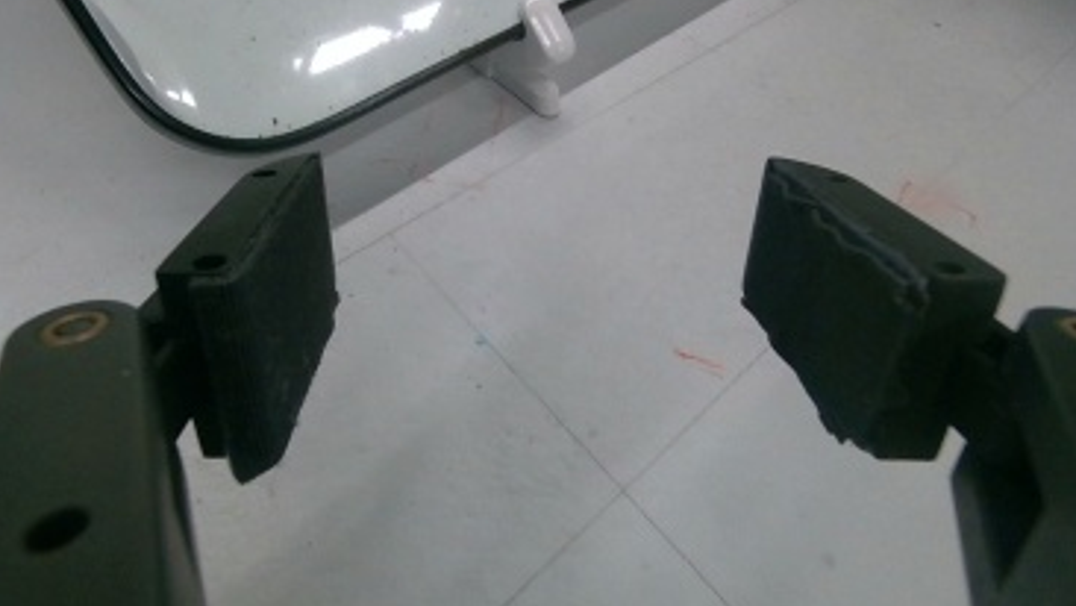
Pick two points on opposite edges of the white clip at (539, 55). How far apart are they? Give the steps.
True span ≈ 3.1 cm
Endpoints: (513, 92), (567, 18)
Span in the image = √((567 - 513)² + (92 - 18)²) = 92 px
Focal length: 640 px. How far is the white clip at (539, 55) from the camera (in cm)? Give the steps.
Depth = focal length · true span / span in the image = 640 · 3.1 / 92 = 21.6 cm
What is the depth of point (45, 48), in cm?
21.6
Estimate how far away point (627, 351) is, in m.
0.170
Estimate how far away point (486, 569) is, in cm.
13.5
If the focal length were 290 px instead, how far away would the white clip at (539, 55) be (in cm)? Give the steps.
Depth = focal length · true span / span in the image = 290 · 3.1 / 92 = 9.8 cm
